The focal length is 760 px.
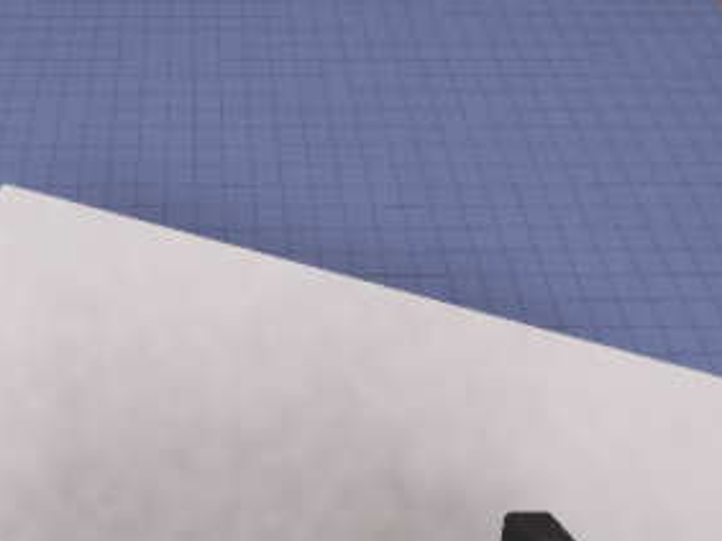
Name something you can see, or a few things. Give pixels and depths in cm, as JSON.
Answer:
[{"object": "box", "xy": [308, 485], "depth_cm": 20.0}]

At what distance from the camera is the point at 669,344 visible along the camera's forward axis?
0.374 meters

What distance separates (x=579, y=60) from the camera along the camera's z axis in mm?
506

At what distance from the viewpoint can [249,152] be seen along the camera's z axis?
0.413 m

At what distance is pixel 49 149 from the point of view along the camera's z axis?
39.1cm
